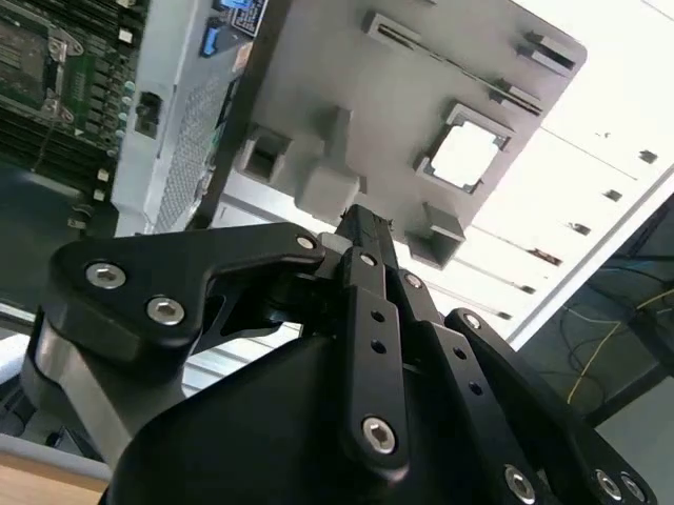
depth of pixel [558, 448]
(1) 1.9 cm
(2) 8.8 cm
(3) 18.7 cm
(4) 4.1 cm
(2)
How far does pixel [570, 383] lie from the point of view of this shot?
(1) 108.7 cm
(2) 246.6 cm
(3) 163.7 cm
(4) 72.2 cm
(3)
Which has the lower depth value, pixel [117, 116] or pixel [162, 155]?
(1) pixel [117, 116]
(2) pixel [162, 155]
(2)
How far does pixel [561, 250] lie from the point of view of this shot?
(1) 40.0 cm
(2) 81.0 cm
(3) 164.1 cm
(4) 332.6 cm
(1)
